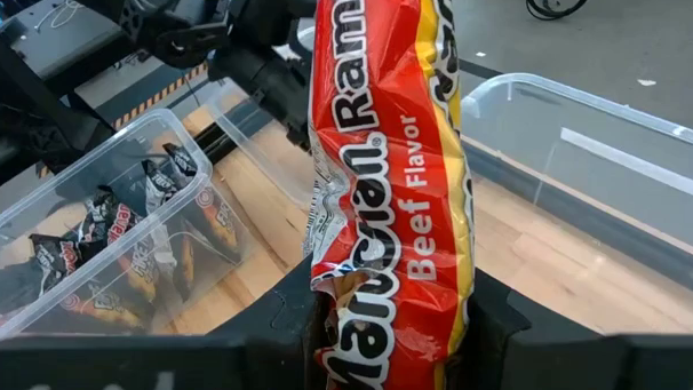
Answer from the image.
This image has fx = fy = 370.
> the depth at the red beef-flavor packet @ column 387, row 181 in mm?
From the viewpoint of this photo, the red beef-flavor packet @ column 387, row 181 is 69 millimeters away.
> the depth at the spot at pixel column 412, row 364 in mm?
From the viewpoint of this photo, the spot at pixel column 412, row 364 is 66 millimeters away.
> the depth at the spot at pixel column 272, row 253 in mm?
From the viewpoint of this photo, the spot at pixel column 272, row 253 is 475 millimeters away.
